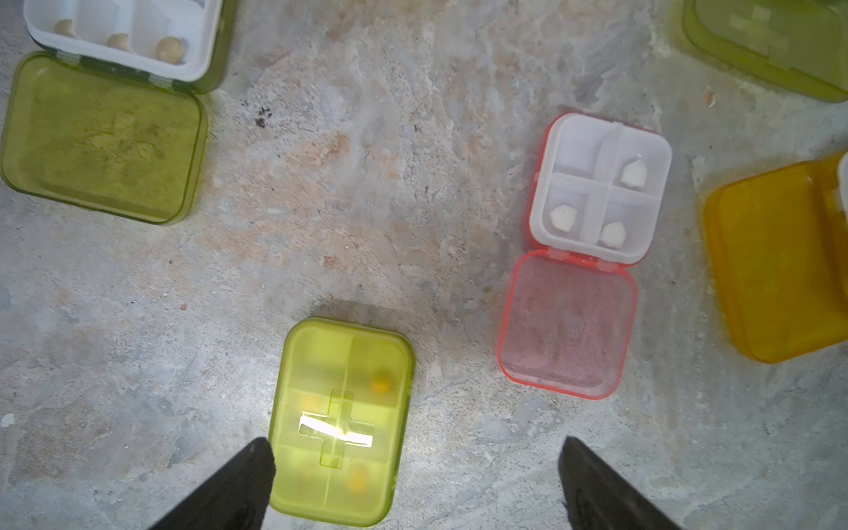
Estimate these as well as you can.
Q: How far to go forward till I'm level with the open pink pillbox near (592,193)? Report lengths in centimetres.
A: 10.7 centimetres along the approach axis.
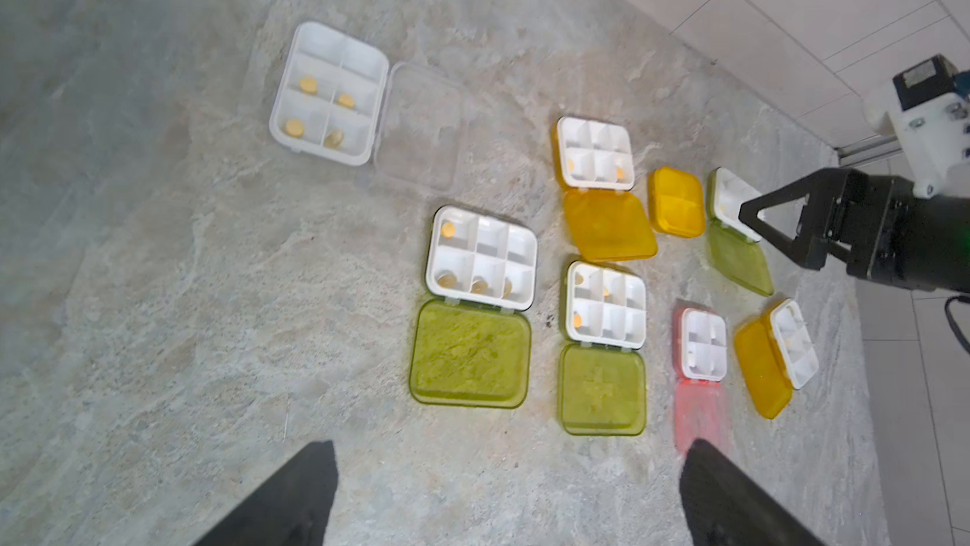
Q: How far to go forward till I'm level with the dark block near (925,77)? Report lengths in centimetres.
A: 22.8 centimetres along the approach axis.
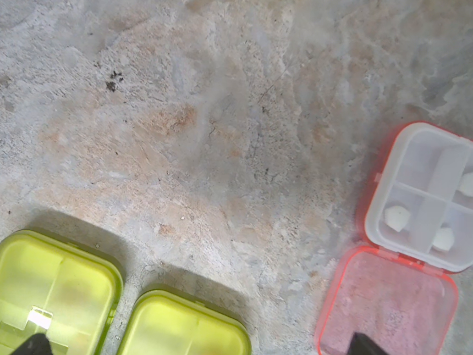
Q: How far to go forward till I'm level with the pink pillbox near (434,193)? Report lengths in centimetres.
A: 9.6 centimetres along the approach axis.
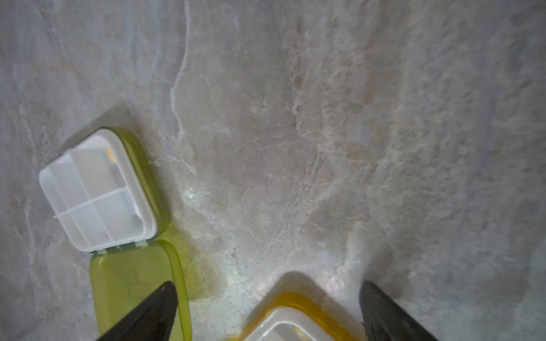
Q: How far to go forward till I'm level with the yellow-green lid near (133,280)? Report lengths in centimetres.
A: 4.1 centimetres along the approach axis.
